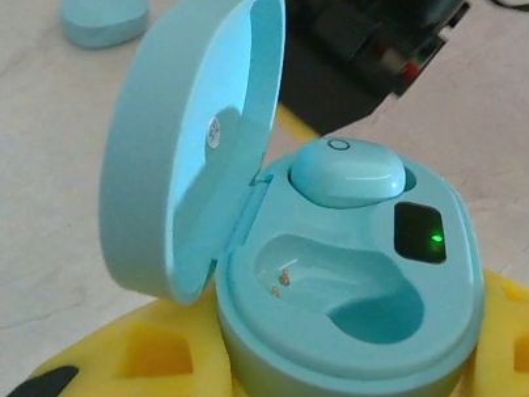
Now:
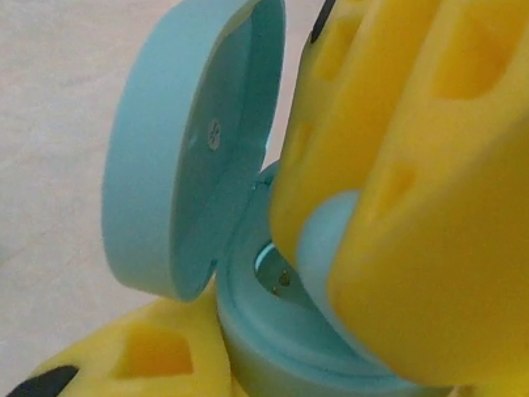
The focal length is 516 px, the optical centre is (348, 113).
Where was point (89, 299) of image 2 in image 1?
hidden
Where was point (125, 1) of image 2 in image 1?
out of view
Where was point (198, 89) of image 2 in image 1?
moved
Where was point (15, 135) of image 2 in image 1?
out of view
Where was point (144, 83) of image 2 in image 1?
moved
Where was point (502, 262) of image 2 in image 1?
out of view
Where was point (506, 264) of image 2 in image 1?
out of view
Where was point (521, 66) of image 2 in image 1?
out of view
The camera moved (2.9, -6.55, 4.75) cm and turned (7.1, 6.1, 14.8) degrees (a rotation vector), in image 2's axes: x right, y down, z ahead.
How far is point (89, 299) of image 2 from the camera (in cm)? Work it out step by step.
Match in image 1: hidden, so can't triangulate
Depth by eye ≈ 31.8 cm
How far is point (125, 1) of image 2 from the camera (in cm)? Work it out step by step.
Match in image 1: out of view, so can't triangulate
Depth by eye ≈ 60.2 cm
